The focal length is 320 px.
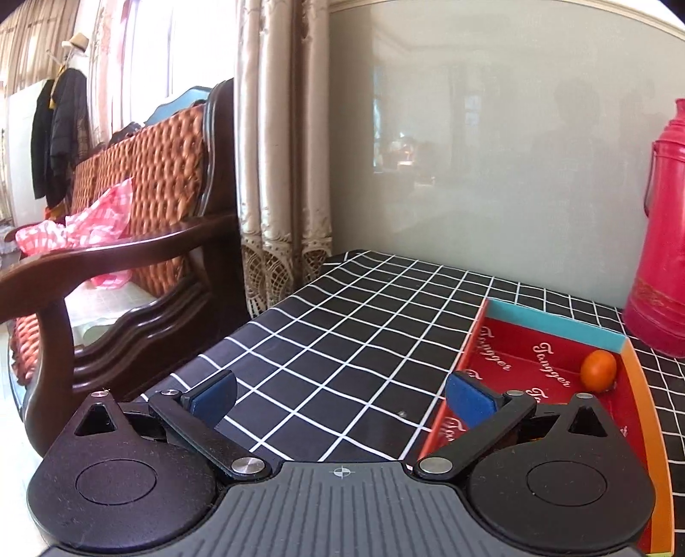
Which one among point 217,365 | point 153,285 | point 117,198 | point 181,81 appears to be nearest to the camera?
point 217,365

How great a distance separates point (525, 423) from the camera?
0.255 feet

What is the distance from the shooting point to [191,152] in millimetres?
604

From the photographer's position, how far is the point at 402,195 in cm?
55.2

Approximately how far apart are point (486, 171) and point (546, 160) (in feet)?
0.35

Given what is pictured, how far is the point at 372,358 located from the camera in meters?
0.30

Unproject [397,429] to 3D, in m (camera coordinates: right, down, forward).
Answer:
(0.041, 0.099, 0.220)

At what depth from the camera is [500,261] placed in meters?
0.50

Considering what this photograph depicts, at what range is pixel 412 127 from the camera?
19.56 inches

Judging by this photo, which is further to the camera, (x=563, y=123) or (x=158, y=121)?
(x=158, y=121)

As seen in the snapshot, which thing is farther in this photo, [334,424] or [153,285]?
[153,285]

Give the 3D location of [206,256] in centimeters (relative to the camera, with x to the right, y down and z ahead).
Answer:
(-27.9, -8.0, 61.7)

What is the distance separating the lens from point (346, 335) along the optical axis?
337 millimetres

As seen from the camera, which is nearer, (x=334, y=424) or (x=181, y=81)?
(x=334, y=424)

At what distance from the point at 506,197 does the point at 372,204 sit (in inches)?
9.79

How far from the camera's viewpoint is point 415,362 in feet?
0.97

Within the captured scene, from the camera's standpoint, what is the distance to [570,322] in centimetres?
25.0

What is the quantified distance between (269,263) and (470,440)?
0.53 m

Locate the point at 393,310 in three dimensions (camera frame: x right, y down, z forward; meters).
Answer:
(0.063, 0.018, 0.386)

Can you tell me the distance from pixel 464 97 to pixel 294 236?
39.0cm

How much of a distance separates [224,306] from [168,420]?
63.8 cm

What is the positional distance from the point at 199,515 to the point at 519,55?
1.997ft

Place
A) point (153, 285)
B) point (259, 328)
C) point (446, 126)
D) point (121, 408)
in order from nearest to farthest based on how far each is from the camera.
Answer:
1. point (121, 408)
2. point (259, 328)
3. point (446, 126)
4. point (153, 285)
